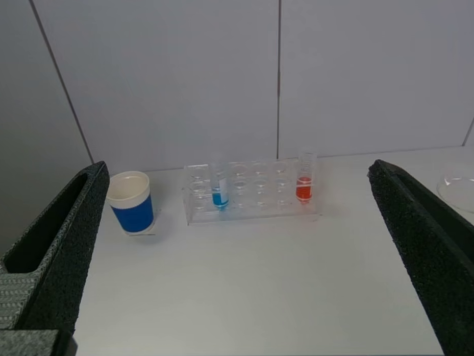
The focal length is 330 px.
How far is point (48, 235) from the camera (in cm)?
8.5
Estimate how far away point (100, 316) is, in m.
0.460
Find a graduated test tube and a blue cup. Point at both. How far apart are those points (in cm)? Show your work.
Graduated test tube: at (306, 157), depth: about 68.5 cm
Blue cup: at (129, 189), depth: about 56.2 cm
Gap in the image plane: about 34.2 cm
Depth gap = 68.5 - 56.2 = 12.3 cm
Total distance = sqrt(gap in the image plane^2 + depth gap^2) = sqrt(34.2^2 + 12.3^2) = 36.3 cm
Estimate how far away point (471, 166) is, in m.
0.625
